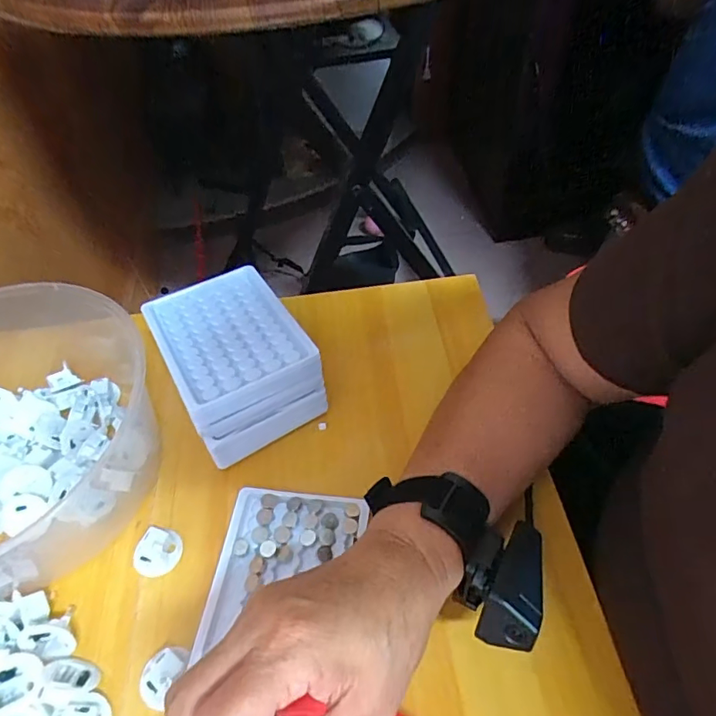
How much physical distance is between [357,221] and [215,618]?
105.9 cm

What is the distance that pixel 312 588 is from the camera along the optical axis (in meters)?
0.231

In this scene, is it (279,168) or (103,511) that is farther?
(279,168)

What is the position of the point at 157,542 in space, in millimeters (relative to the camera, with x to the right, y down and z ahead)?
(-138, 127, 350)

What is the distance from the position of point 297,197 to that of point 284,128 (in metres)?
0.277

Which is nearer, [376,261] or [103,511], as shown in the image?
[103,511]

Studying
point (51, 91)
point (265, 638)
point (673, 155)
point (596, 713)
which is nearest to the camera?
point (265, 638)

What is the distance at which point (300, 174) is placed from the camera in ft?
4.086

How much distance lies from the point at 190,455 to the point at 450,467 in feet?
0.690

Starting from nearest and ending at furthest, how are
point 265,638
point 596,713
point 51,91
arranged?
point 265,638
point 596,713
point 51,91

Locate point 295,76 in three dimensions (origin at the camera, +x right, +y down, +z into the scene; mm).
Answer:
(-109, -488, 881)

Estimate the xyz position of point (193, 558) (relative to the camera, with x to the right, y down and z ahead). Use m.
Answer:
(-0.117, 0.142, 0.359)

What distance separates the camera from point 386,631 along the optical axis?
0.222 meters

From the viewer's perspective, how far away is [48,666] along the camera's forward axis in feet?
1.007

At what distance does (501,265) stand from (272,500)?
45.31 inches

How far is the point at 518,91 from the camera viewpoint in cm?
95.2

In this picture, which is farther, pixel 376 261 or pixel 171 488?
pixel 376 261

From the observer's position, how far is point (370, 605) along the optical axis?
0.225 meters

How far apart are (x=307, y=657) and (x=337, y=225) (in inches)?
45.84

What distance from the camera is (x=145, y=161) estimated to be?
1.213 m

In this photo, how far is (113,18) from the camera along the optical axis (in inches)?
15.99

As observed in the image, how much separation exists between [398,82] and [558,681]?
839mm

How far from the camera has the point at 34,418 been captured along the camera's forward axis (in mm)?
417
